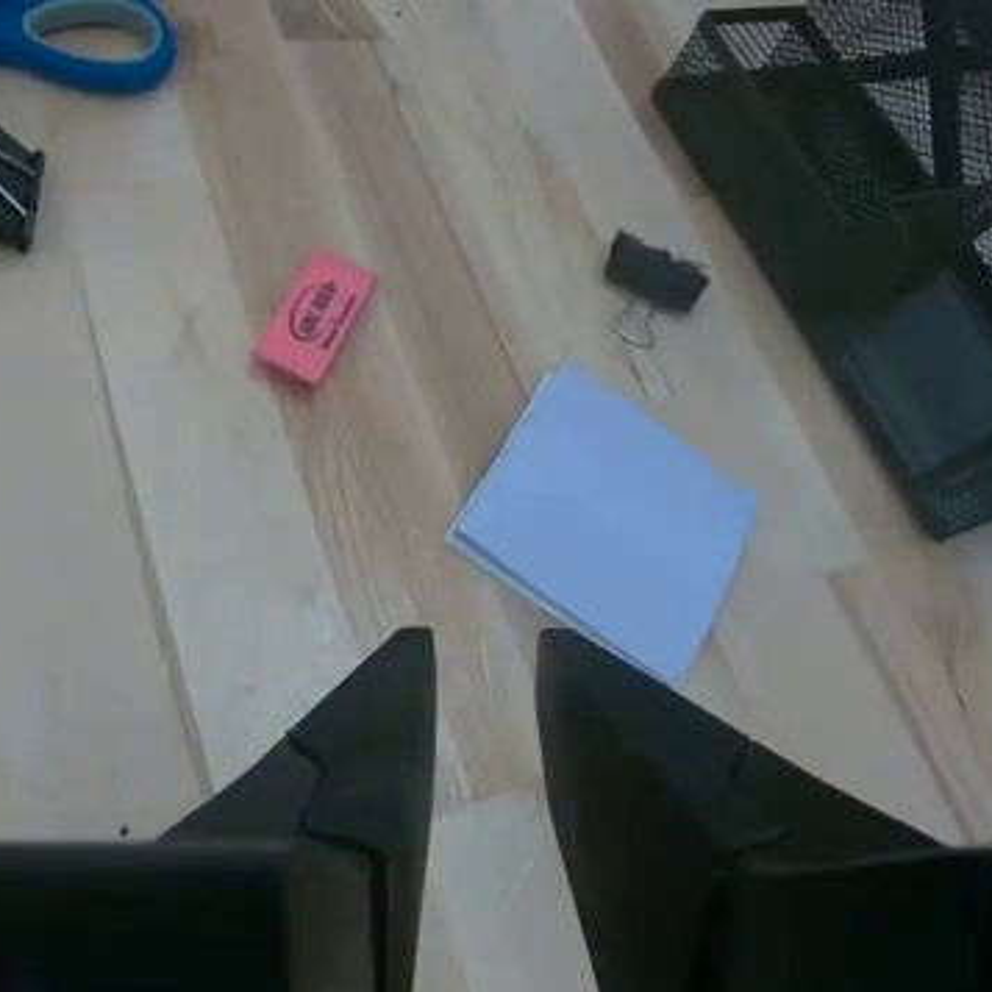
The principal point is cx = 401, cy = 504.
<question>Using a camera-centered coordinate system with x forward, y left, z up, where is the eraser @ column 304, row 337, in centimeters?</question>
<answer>(26.1, 2.8, 4.8)</answer>
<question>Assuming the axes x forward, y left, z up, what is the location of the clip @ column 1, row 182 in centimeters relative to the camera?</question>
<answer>(25.0, 11.1, 8.9)</answer>
